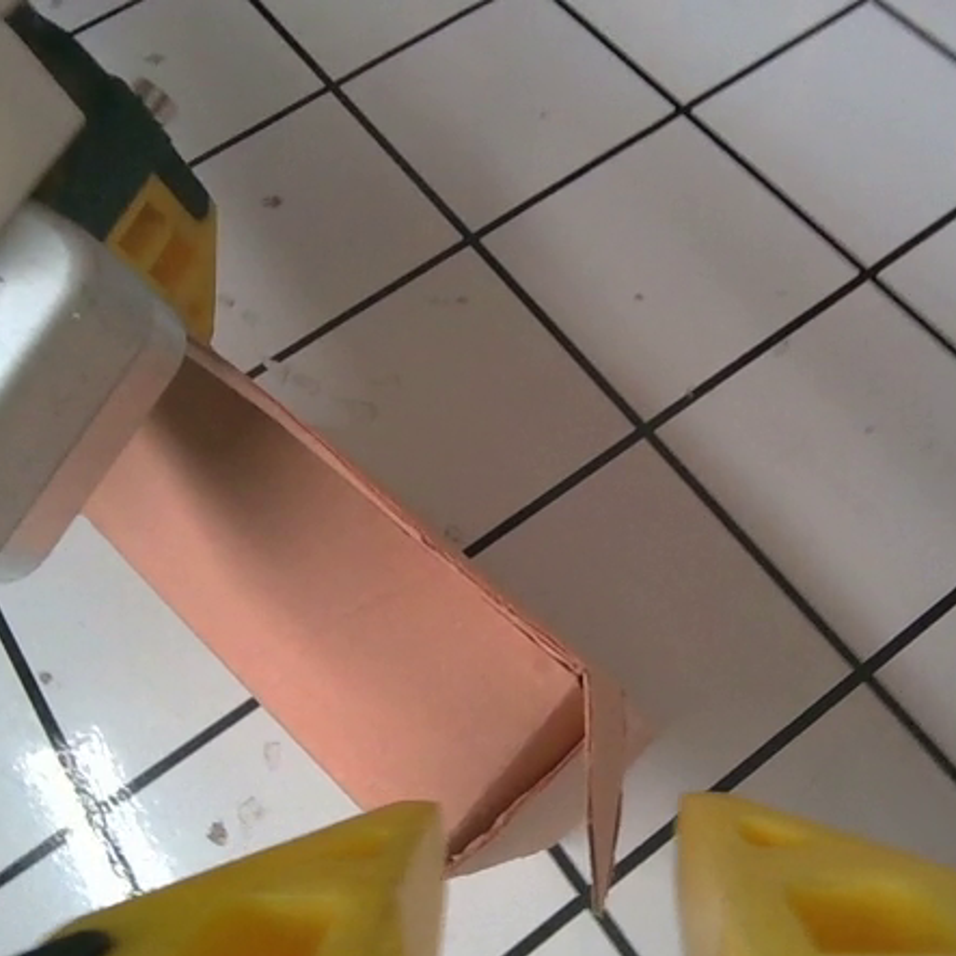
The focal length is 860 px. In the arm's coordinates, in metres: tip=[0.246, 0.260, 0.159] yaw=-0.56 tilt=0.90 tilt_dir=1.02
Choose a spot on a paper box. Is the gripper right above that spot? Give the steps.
Paper box: pixel (393, 663)
Going straight down, the gripper lands at: (568, 888)
Gap right in the picture ≈ -0.027 m
Gap up in the picture ≈ 0.032 m
Picture right, in the arm's axes = (cos(yaw), sin(yaw)) = (cos(-0.56), sin(-0.56)) = (0.847, -0.531)
Picture up, in the arm's axes = (-sin(yaw), cos(yaw)) = (0.531, 0.847)
Move = gap right · picture right + gap up · picture up = -0.027 · (0.847, -0.531) + 0.032 · (0.531, 0.847) = (-0.006, 0.041) m
Goal = tip + move = (0.246, 0.260) + (-0.006, 0.041) = (0.240, 0.301) m
Distance to move = √((-0.006)² + 0.041²) = 0.041 m
Lined up (within 0.02 m)? 0.041 ≥ 0.02, so no
